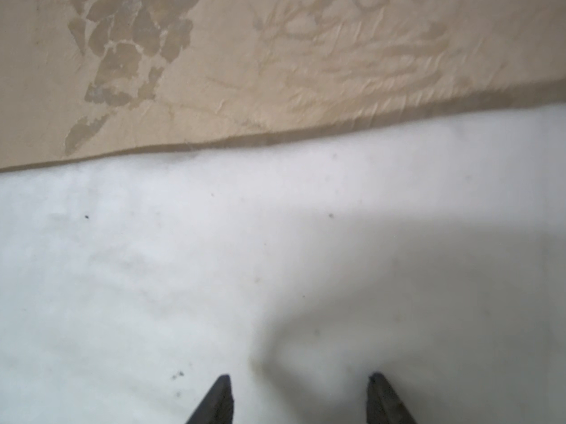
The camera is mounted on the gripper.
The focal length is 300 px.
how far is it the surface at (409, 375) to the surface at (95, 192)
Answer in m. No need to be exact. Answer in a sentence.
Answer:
The distance from the surface at (409, 375) to the surface at (95, 192) is 0.16 metres.
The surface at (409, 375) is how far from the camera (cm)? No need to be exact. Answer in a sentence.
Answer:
The range from the camera to the surface at (409, 375) is 9 centimetres.
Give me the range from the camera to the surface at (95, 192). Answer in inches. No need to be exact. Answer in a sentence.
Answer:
From where the picture was taken, the surface at (95, 192) is about 6 inches away.
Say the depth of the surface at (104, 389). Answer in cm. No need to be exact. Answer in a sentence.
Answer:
The distance between the lens and the surface at (104, 389) is 14 centimetres.
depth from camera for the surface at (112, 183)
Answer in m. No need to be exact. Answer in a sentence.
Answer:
The depth of the surface at (112, 183) is 0.15 metres.
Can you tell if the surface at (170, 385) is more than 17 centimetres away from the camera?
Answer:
no
